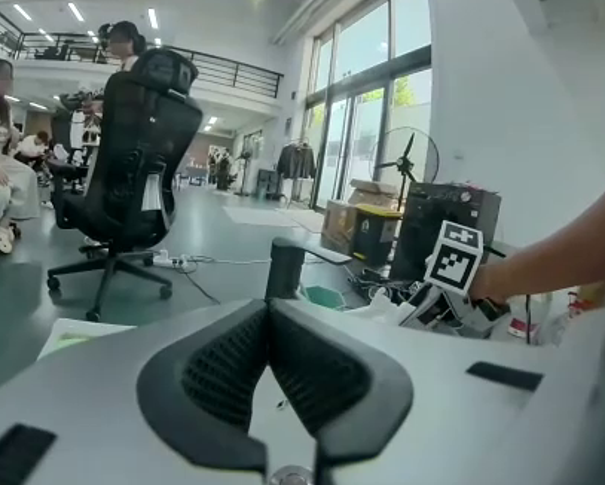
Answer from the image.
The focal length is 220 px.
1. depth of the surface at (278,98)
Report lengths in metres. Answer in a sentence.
The camera sees the surface at (278,98) at a depth of 5.845 m.
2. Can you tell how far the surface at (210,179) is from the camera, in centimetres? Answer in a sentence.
The surface at (210,179) is at a depth of 650.7 cm.
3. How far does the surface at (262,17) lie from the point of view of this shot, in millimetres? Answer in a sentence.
The depth of the surface at (262,17) is 4427 mm.
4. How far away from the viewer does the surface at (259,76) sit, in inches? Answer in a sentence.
The distance from the camera to the surface at (259,76) is 211.8 in.
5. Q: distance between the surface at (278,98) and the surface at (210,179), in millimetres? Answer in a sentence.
Taking depth into account, the surface at (278,98) and the surface at (210,179) are 3353 mm apart.
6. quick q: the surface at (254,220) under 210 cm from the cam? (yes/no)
No
